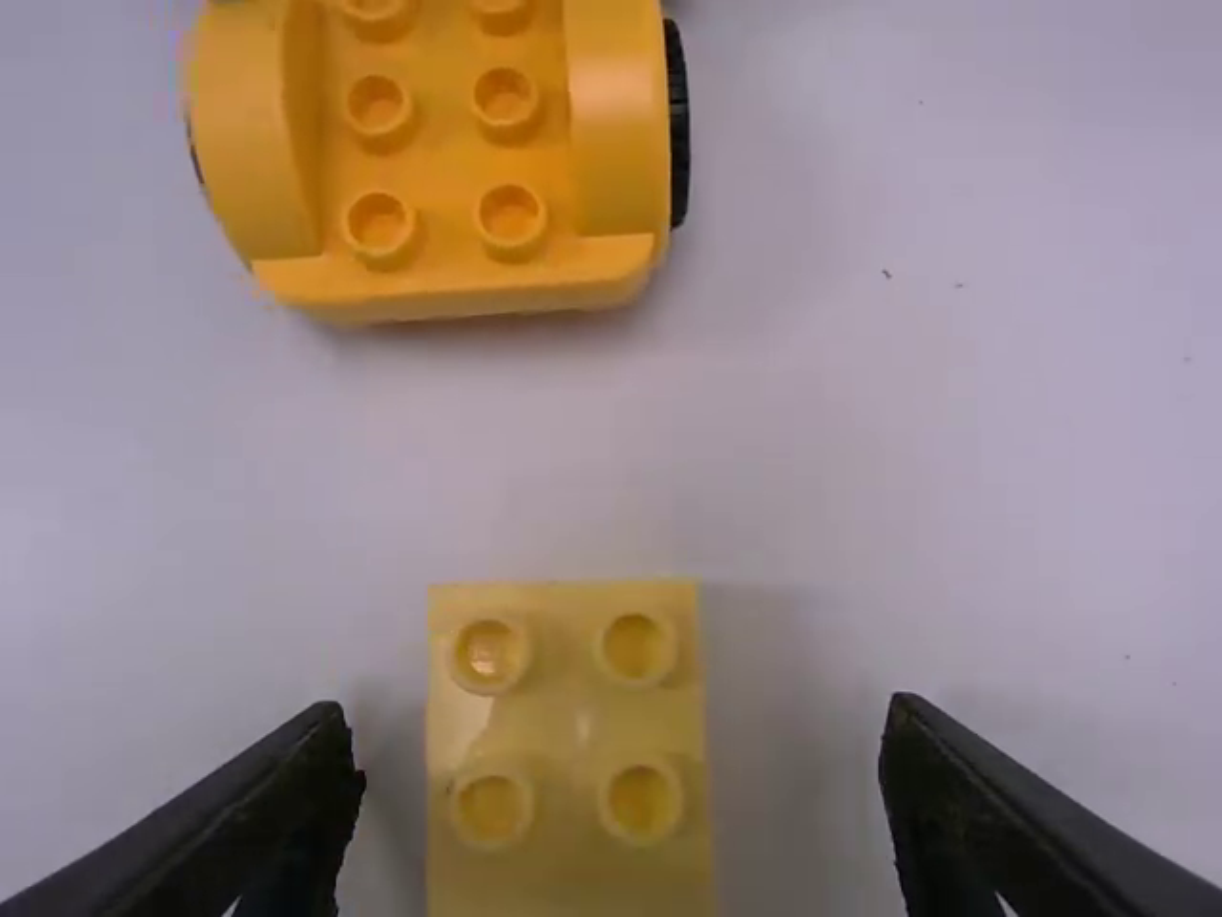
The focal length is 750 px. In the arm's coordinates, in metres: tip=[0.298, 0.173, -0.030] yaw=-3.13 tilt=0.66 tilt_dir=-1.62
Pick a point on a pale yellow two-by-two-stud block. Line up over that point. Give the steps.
Pale yellow two-by-two-stud block: at (568, 755)
Where the gripper would land: (618, 742)
Offset right in the picture ≈ -0.006 m
Offset up in the picture ≈ 0.000 m
Picture right, in the arm's axes = (cos(yaw), sin(yaw)) = (cos(-3.13), sin(-3.13)) = (-1.000, -0.012)
Picture up, in the arm's axes = (-sin(yaw), cos(yaw)) = (0.012, -1.000)
Move = offset right × picture right + offset up × picture up = -0.006 × (-1.000, -0.012) + 0.000 × (0.012, -1.000) = (0.006, 0.000) m
Target = tip + move = (0.298, 0.173) + (0.006, 0.000) = (0.304, 0.173) m
Length of the move = √(0.006² + 0.000²) = 0.006 m
Already lined up (within 0.02 m)? 0.006 < 0.02, so yes
